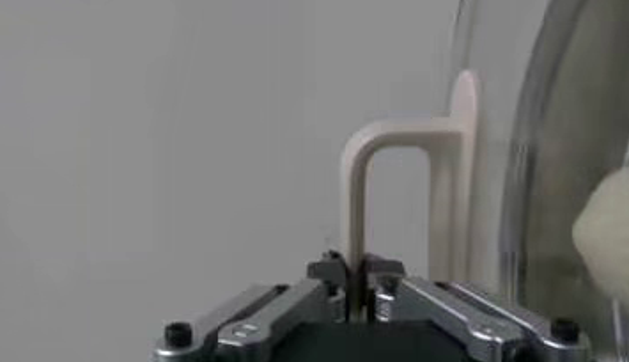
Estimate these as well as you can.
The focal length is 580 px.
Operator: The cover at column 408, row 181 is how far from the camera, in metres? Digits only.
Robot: 0.529
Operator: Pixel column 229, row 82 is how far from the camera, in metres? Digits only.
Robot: 0.527
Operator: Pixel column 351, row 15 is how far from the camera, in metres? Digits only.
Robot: 0.516
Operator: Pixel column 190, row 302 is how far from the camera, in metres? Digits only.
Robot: 0.549
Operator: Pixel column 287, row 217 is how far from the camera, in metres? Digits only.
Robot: 0.538
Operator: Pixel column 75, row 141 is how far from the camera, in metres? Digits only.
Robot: 0.543
